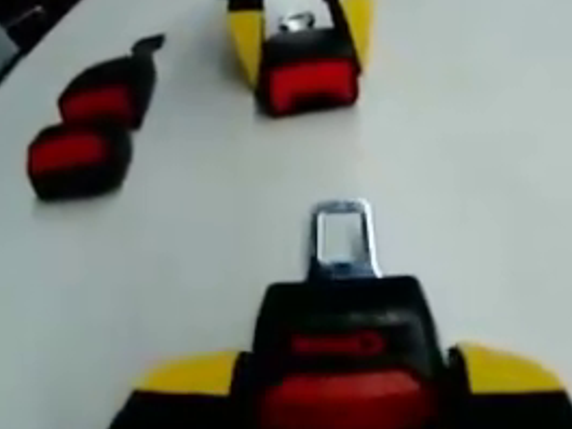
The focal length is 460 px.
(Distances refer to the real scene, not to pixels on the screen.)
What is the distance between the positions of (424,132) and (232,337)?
0.134 metres

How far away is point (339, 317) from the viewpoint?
11.7 cm

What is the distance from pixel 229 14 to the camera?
0.807ft

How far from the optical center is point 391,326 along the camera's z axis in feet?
0.368

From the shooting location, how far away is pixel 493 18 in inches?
12.39

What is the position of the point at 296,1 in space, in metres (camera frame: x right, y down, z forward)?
(0.007, -0.202, 0.399)

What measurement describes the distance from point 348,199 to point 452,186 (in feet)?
0.146

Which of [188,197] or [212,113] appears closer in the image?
[188,197]

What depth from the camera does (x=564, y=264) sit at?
14.1 cm

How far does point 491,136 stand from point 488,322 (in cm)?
10.5

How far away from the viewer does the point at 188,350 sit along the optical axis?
14.5cm

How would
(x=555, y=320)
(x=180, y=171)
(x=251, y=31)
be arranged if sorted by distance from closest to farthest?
(x=555, y=320) → (x=180, y=171) → (x=251, y=31)

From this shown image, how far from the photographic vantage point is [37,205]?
0.708 ft

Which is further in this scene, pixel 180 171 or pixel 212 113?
pixel 212 113

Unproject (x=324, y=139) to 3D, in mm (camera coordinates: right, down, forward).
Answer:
(19, -37, 221)

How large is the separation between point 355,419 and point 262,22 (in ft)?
0.739

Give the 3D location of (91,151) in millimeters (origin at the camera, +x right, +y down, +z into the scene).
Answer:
(-90, -26, 196)

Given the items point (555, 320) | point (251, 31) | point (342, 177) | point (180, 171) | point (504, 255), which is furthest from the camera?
point (251, 31)

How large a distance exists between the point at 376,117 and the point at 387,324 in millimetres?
141

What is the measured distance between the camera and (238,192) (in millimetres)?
201

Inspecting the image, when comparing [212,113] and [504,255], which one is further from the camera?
[212,113]

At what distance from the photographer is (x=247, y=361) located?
0.372 ft

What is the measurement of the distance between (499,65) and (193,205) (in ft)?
0.673
